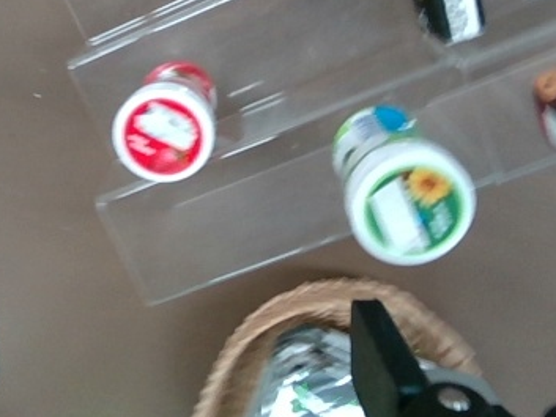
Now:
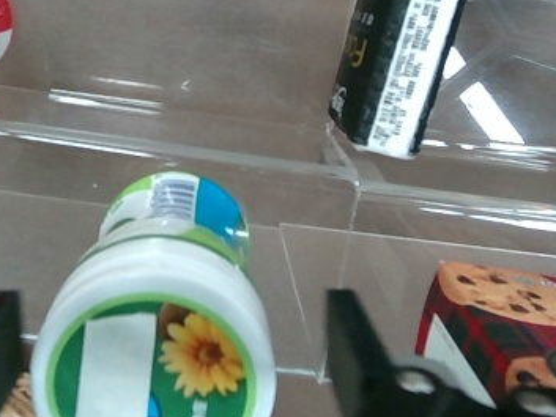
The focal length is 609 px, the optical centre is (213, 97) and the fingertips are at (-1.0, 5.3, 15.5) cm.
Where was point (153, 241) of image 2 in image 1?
[373, 152]
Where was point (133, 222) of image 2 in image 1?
[356, 150]
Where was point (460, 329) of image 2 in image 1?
out of view
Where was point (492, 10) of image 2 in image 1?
out of view
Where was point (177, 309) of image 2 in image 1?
[404, 173]
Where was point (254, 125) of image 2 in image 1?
[379, 59]
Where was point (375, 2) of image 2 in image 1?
out of view
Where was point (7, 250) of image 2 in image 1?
[291, 201]
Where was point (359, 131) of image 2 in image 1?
[444, 35]
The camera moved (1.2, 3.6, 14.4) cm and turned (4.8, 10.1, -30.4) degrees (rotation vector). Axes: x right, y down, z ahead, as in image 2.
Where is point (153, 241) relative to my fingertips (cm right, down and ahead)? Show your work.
Same point in image 1: (373, 152)
Lens distortion: small
Without the rotation = (373, 152) rotated by (-4.8, -10.1, 30.4) degrees = (207, 245)
Shift in x = 207 - 153 = 54 px
Pixels from centre = 207 - 213 = -6 px
Depth = (focal length * move right - pixels from centre * move ahead) / shift = (609 * 1.2 - (-6) * 14.4) / 54 = (730.8 - (-86.4)) / 54 = 817.2 / 54 = 15.1 cm
Right of the camera = (x - centre x) * depth / focal length = (153 - 213) * 15.1 / 609 = -1.5 cm
Down from the camera = (y - centre y) * depth / focal length = (241 - 97) * 15.1 / 609 = 3.6 cm
Offset = (right, down, depth) - fingertips = (-1.5, 3.6, 15.1) - (-1.0, 5.3, 15.5) = (-0.5, -1.7, -0.4) cm
Is that point where the fingertips would close? maybe
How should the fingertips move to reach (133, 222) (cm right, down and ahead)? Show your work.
Same point in image 1: (356, 150)
Lens distortion: small
Without the rotation = (356, 150) rotated by (-4.8, -10.1, 30.4) degrees = (193, 235)
Shift in x = 193 - 133 = 60 px
Pixels from centre = 193 - 213 = -20 px
Depth = (focal length * move right - pixels from centre * move ahead) / shift = (609 * 1.2 - (-20) * 14.4) / 60 = (730.8 - (-288)) / 60 = 1018.8 / 60 = 17.0 cm
Right of the camera = (x - centre x) * depth / focal length = (133 - 213) * 17.0 / 609 = -2.2 cm
Down from the camera = (y - centre y) * depth / focal length = (222 - 97) * 17.0 / 609 = 3.5 cm
Offset = (right, down, depth) - fingertips = (-2.2, 3.5, 17.0) - (-1.0, 5.3, 15.5) = (-1.2, -1.8, 1.5) cm
Is that point where the fingertips would close? no
